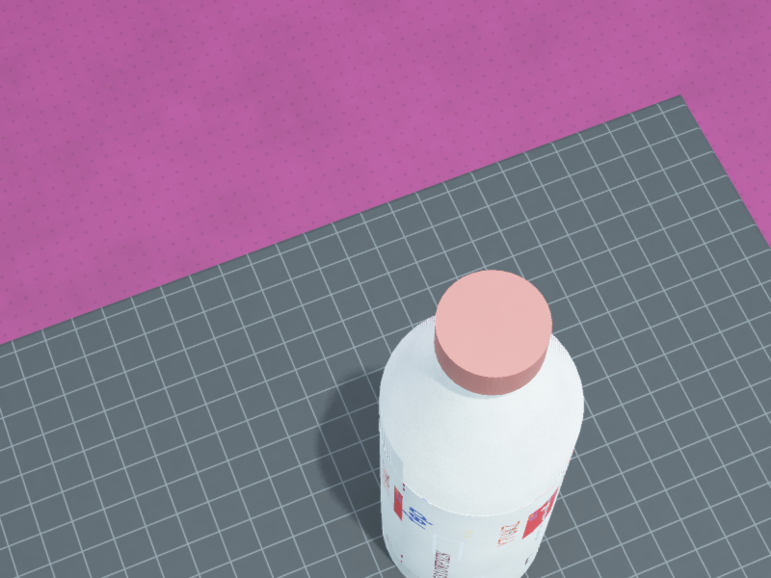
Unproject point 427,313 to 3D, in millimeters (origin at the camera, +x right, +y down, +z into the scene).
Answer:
(16, 10, 583)

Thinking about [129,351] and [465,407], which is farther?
[129,351]

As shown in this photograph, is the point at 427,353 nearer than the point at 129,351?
Yes

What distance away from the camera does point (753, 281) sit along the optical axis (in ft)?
1.93

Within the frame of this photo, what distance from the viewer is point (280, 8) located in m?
1.42

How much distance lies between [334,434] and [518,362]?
19.7 cm

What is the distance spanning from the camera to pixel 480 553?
476 mm

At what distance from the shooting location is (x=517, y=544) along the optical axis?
1.573ft

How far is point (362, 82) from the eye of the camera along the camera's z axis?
1380mm

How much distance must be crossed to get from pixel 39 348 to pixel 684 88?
0.92 metres

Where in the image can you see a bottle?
(476, 432)

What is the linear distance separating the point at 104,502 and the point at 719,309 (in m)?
0.25

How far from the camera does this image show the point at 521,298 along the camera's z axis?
38.4 centimetres

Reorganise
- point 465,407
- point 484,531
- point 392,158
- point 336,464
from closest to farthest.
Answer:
point 465,407, point 484,531, point 336,464, point 392,158

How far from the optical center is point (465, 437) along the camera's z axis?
405mm

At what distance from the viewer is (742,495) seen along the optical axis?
0.55m

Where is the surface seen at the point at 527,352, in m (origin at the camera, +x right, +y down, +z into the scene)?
(0.036, 0.016, 0.378)

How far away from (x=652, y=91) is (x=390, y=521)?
3.106 ft
